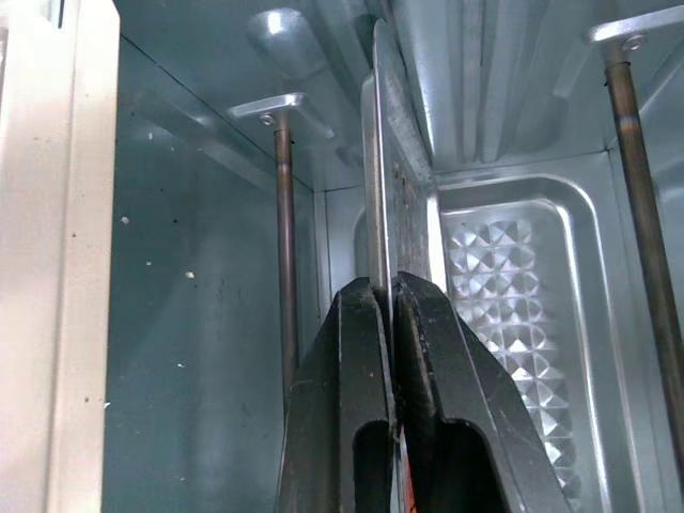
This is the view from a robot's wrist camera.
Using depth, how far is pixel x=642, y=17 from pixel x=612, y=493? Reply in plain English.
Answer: Looks like 0.238m.
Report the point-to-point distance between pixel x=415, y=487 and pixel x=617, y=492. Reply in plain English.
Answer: 0.239m
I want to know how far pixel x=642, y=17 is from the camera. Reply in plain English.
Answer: I'd estimate 0.124m.
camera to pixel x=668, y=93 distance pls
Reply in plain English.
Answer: 0.155m or so.
